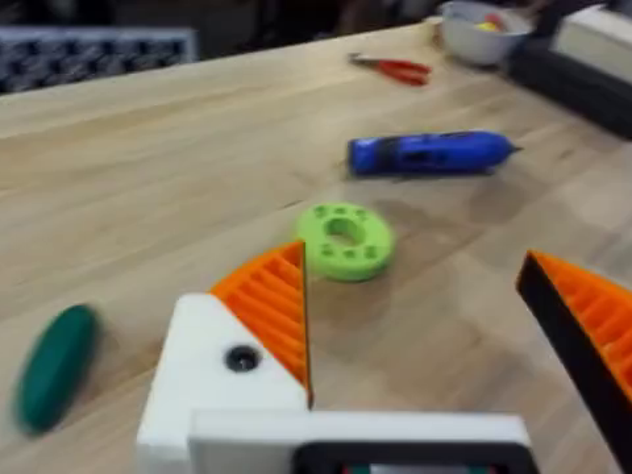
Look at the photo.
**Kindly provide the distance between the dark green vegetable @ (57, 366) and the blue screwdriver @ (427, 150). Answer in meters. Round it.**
They're about 0.41 meters apart.

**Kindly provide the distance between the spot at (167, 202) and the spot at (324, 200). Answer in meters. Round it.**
They're about 0.16 meters apart.

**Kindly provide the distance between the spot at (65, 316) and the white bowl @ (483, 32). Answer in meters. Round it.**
They're about 0.74 meters apart.

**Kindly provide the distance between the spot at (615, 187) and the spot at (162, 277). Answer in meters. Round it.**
They're about 0.55 meters apart.

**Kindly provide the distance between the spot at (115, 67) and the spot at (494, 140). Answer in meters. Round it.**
They're about 1.32 meters apart.

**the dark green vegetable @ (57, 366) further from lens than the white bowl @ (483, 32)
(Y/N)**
N

